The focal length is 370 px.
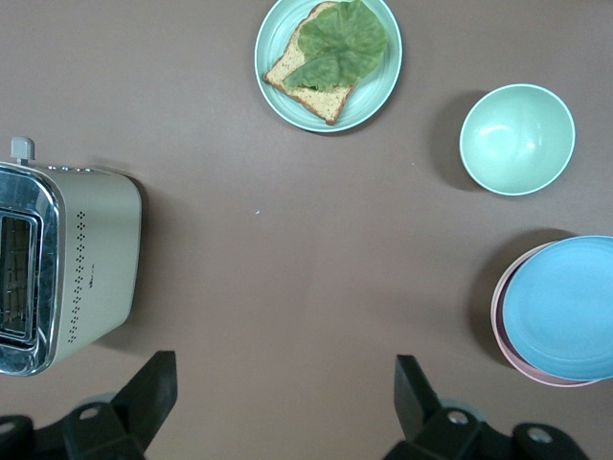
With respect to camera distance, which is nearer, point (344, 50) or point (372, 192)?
point (344, 50)

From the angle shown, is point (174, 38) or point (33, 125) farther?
point (33, 125)

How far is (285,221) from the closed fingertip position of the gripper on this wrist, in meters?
0.401

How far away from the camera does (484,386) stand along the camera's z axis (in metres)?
0.550

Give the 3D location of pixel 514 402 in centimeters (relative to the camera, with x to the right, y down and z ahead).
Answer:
(30.6, 25.1, 54.8)

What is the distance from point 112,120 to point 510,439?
633mm

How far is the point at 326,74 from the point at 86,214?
34.7 cm

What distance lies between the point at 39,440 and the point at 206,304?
501 millimetres

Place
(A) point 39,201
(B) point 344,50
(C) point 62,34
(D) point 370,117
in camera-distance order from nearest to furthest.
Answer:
(A) point 39,201 < (B) point 344,50 < (D) point 370,117 < (C) point 62,34

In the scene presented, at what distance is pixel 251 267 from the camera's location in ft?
1.877

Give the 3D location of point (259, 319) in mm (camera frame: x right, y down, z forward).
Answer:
(-79, 134, 581)

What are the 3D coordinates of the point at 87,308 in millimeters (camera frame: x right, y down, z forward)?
(-287, 96, 476)

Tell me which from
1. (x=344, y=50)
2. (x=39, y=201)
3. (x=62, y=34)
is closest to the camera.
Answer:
(x=39, y=201)

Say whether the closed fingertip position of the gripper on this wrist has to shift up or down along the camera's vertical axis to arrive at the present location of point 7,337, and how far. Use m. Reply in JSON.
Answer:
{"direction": "down", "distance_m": 0.060}

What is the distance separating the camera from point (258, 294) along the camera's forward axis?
1.890ft

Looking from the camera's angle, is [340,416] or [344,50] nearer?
[344,50]

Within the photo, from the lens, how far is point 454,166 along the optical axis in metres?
0.517

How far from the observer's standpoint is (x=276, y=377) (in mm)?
590

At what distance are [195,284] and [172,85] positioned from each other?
0.303m

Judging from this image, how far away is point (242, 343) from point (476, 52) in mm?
542

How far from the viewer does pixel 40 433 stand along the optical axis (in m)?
0.102

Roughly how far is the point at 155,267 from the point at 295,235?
9.20 inches

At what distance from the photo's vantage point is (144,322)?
1.989ft

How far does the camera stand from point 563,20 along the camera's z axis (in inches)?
18.82

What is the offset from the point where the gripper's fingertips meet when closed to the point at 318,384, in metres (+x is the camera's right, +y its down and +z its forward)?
(0.024, 0.174, 0.418)

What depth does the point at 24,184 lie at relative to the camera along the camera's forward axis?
40.3cm

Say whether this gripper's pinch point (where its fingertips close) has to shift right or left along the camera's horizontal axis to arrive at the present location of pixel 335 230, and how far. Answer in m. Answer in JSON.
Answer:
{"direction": "right", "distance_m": 0.049}
